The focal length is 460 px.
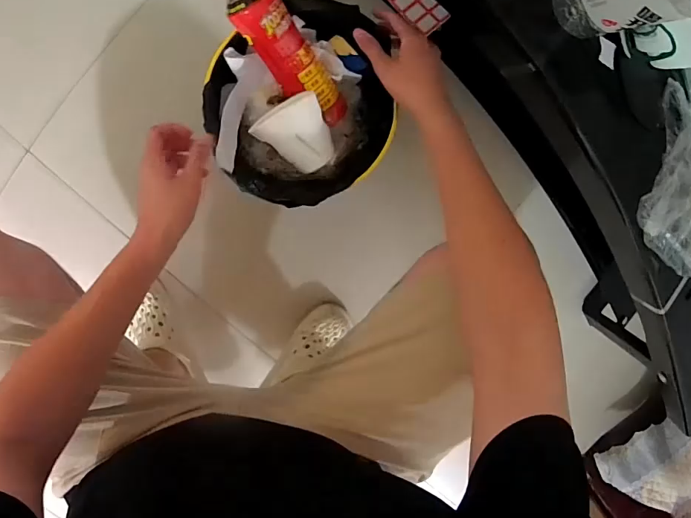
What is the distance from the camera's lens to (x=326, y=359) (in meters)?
0.579

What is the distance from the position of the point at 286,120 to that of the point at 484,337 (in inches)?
12.73

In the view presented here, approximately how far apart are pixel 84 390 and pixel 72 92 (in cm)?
61.1

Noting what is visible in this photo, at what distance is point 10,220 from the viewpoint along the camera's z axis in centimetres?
70.5

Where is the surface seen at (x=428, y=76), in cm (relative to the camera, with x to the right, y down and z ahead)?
(9.8, -19.3, 45.8)

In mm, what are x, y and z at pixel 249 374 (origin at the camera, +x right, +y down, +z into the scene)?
(-182, 224, 852)

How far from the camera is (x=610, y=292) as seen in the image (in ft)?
3.054

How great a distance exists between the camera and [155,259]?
16.12 inches

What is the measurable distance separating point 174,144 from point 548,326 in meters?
0.421

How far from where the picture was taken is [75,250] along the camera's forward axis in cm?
73.7

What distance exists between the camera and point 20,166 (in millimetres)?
682

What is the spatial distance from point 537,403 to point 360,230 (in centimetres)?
52.2

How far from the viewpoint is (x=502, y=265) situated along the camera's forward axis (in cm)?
39.1

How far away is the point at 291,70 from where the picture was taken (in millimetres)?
494

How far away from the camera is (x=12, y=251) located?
41.3 centimetres

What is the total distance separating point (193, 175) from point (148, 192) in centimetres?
4.9

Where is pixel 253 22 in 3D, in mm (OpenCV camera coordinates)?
(-86, -260, 445)

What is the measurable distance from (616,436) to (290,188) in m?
1.161
